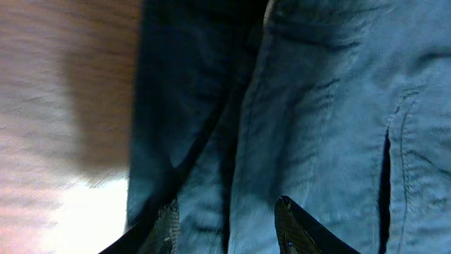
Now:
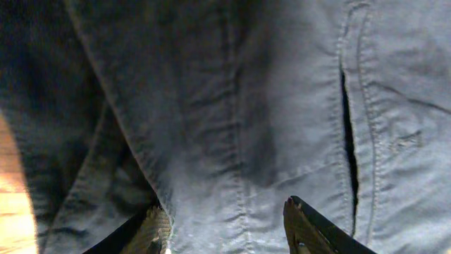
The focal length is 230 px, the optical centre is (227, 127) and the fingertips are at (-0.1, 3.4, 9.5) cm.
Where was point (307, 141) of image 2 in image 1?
[350, 191]
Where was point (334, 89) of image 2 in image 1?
[378, 152]
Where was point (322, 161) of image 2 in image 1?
[359, 210]
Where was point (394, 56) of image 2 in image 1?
[431, 131]
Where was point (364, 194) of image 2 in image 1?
[392, 245]
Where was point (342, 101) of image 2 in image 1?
[383, 162]
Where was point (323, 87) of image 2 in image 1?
[371, 149]
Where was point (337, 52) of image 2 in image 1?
[386, 124]
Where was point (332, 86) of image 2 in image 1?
[377, 149]
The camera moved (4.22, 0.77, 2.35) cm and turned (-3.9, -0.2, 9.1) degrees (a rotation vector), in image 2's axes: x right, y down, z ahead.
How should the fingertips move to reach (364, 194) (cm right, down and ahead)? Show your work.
In image 1: (392, 245)
Lens distortion: small
Without the rotation = (392, 245) rotated by (3.9, 0.2, -9.1) degrees = (404, 200)
Shift in x = 404 - 364 = 40 px
Pixels from centre = 404 - 227 = 177 px
Depth = (focal length × move right - pixels from centre × move ahead) / shift = (230 × 4.22 - 177 × 2.35) / 40 = (970.6 - 415.95) / 40 = 554.65 / 40 = 13.9 cm
Right of the camera = (x - centre x) × depth / focal length = (364 - 227) × 13.9 / 230 = 8.3 cm
Down from the camera = (y - centre y) × depth / focal length = (194 - 127) × 13.9 / 230 = 4.0 cm
Offset = (right, down, depth) - fingertips = (8.3, 4.0, 13.9) - (-0.1, 3.4, 9.5) = (8.4, 0.6, 4.4) cm
Between the fingers? no
